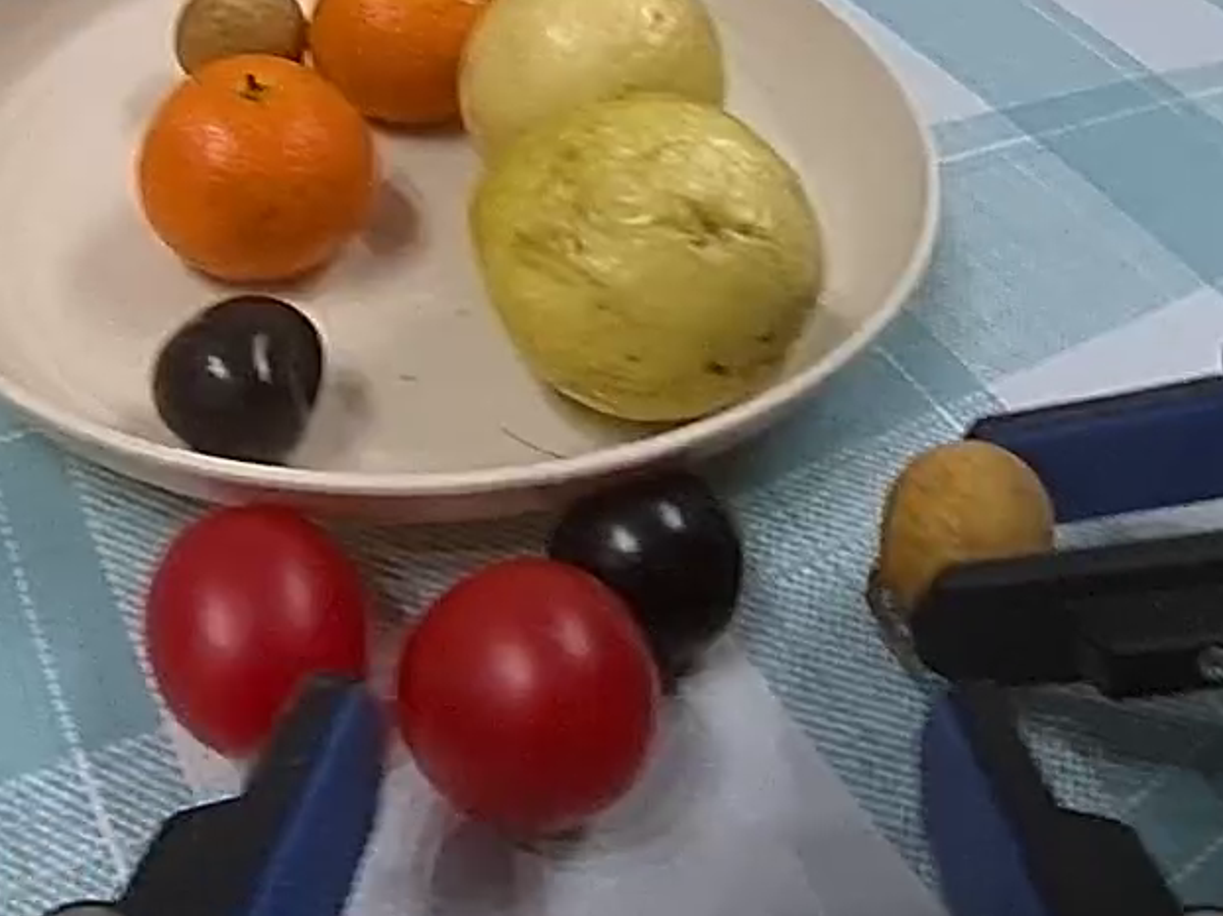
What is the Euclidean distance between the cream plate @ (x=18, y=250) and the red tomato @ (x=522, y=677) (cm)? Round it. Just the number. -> 13
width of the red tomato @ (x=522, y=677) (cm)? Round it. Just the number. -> 3
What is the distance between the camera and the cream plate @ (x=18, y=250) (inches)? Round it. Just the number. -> 8
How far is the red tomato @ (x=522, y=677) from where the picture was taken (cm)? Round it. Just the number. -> 13
